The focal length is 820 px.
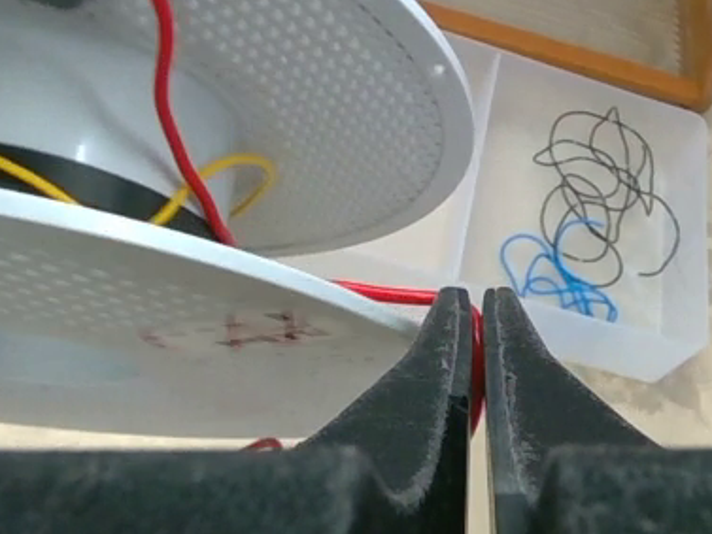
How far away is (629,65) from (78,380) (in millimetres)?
484

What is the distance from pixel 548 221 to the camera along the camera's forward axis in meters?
0.508

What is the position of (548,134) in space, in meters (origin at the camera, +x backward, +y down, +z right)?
(-0.535, -0.089, 0.129)

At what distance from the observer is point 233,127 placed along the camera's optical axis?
19.5cm

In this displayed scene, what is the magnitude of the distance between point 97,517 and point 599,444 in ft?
0.179

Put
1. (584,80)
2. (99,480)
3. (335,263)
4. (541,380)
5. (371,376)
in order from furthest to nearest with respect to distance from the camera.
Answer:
(584,80) > (335,263) > (371,376) > (541,380) > (99,480)

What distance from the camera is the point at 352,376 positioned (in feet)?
0.526

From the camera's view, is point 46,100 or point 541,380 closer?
point 541,380

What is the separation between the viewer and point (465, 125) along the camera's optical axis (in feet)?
0.613

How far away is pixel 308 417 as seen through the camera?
0.194 m

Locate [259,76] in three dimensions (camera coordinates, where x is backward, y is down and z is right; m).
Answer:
(-0.179, -0.041, -0.020)

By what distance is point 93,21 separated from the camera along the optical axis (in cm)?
16.5

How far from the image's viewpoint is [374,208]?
22.6cm

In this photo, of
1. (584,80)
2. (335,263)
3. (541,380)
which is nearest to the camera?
(541,380)

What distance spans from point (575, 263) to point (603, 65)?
15.7 cm

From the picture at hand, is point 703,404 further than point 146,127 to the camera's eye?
Yes

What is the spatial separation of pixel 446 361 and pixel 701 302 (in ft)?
1.264

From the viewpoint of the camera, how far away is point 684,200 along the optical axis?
498mm

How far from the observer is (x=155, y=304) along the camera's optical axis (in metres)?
0.133

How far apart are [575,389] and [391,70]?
97 mm

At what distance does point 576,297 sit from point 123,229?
1.342ft

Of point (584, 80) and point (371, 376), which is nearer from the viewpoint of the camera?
point (371, 376)

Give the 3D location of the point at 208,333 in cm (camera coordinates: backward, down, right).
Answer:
(-14.4, 1.1, -2.4)
